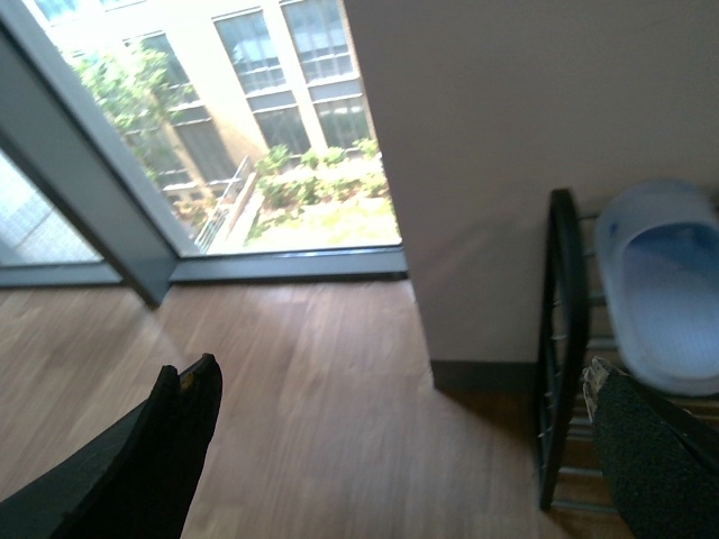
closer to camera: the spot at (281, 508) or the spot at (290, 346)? The spot at (281, 508)
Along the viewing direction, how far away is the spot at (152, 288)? 129.5cm
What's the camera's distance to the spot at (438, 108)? 45.3cm
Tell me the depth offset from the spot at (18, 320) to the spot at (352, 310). -30.4cm
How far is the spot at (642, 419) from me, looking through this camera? 7.9cm
